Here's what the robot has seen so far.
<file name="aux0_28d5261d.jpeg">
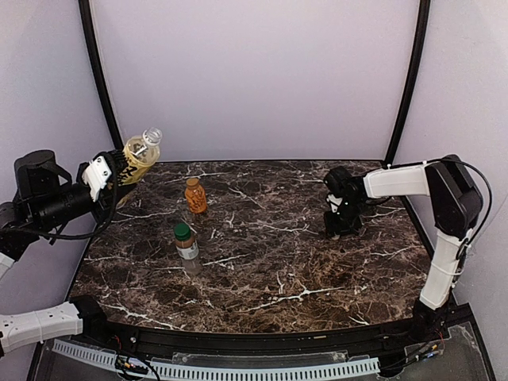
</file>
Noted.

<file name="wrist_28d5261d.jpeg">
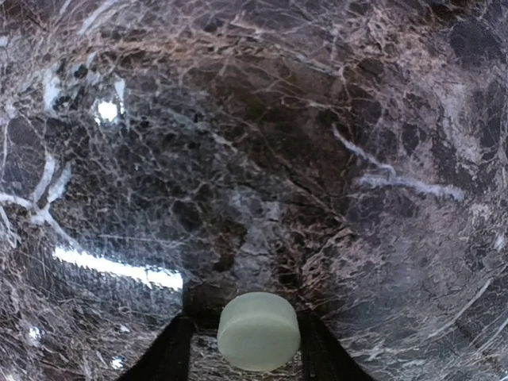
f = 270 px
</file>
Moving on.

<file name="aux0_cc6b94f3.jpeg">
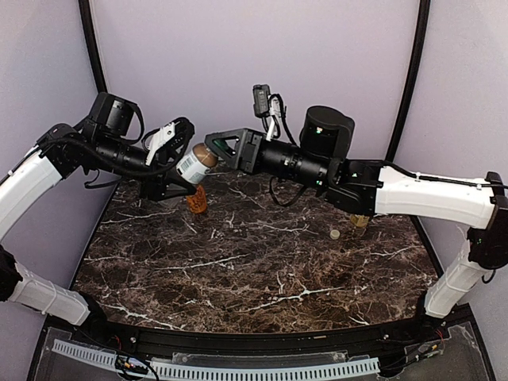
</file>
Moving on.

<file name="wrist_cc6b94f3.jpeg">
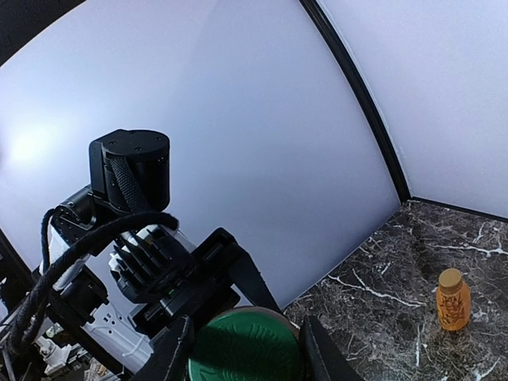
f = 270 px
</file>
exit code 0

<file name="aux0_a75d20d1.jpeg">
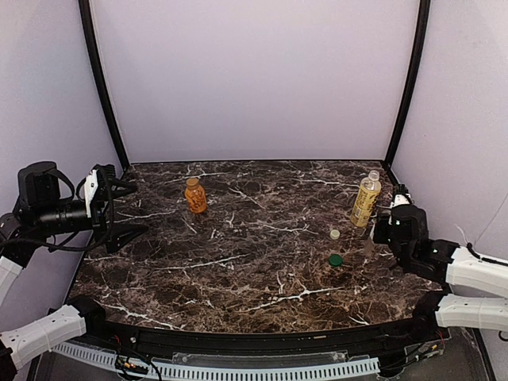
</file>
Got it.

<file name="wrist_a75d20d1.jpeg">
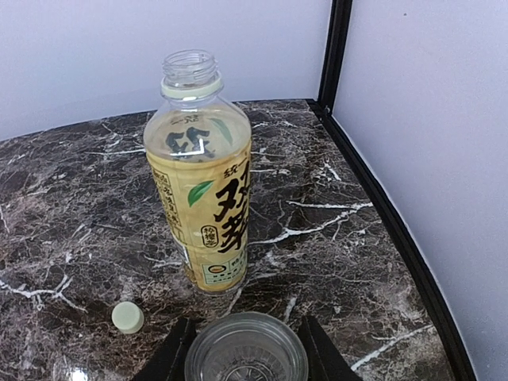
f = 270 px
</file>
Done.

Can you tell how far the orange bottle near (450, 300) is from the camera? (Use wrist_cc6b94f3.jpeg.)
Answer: Approximately 31.6 centimeters.
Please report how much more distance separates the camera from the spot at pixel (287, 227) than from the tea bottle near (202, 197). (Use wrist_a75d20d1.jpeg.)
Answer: 16.4 centimeters, approximately.
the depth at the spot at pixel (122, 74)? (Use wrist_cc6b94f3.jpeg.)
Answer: The depth is 52.7 centimeters.
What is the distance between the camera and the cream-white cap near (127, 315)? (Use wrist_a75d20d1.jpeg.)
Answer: Depth: 22.0 centimeters.
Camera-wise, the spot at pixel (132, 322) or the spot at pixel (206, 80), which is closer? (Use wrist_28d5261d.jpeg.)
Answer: The spot at pixel (206, 80), by the look of it.
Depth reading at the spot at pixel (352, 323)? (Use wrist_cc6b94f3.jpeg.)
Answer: It's roughly 49.7 centimeters from the lens.
